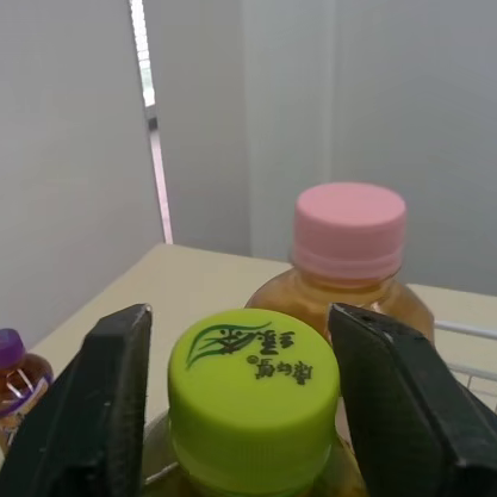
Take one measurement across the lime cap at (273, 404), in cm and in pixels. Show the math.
True size ≈ 2.7 cm
Edges: (169, 404), (336, 404)
Apparent size = 336 − 169 = 167 px
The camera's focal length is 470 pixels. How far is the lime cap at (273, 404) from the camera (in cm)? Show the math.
Distance from the camera = focal length × true size / apparent size = 470 × 2.7 / 167 = 7.6 cm
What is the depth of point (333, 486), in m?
0.09
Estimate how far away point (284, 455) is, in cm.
7.1
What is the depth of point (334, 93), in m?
0.91
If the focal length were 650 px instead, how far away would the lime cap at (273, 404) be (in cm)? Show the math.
Distance from the camera = focal length × true size / apparent size = 650 × 2.7 / 167 = 10.5 cm
